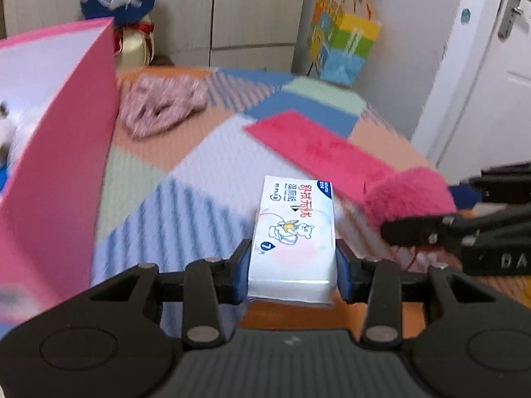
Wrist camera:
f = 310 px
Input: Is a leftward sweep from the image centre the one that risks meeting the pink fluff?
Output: No.
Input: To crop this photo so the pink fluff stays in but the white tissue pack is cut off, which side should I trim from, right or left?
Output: Left.
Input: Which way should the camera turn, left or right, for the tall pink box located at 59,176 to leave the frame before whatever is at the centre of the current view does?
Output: Right.
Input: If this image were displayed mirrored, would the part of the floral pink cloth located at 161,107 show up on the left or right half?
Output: Right.
